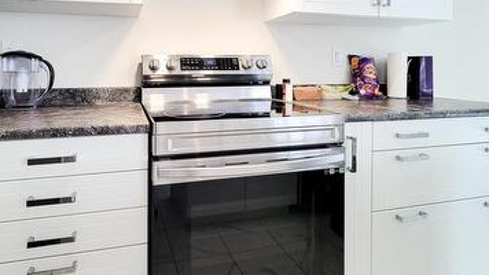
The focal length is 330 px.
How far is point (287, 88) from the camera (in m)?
1.932
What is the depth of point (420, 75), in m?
2.096
